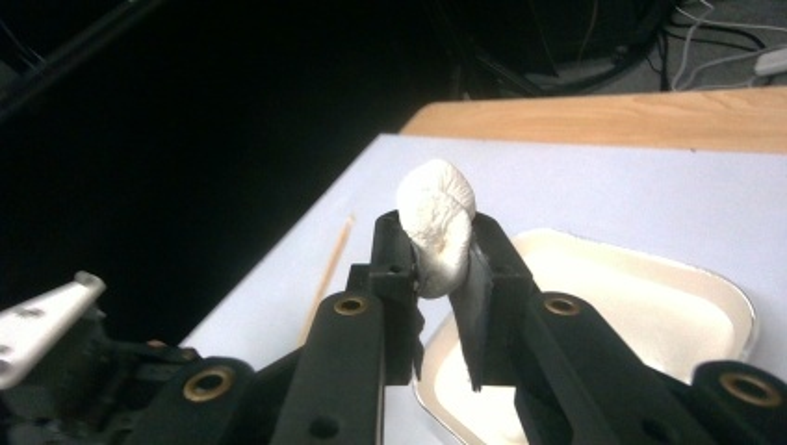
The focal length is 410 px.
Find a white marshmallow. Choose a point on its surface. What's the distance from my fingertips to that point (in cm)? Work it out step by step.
Where the fingertips would meet: at (424, 245), depth ~ 11.2 cm
White marshmallow: at (435, 197), depth ~ 9.4 cm
Forward = object depth - fingertip depth = 9.4 - 11.2 = -1.8 cm
Right of the fingertips ~ 0.1 cm
Down from the fingertips ~ -1.2 cm
Straight-line distance = sqrt(forward**2 + right**2 + down**2) = sqrt((-1.8)**2 + 0.1**2 + (-1.2)**2) = 2.2 cm
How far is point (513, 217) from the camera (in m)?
0.35
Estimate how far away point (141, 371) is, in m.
0.22
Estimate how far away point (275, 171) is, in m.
1.11
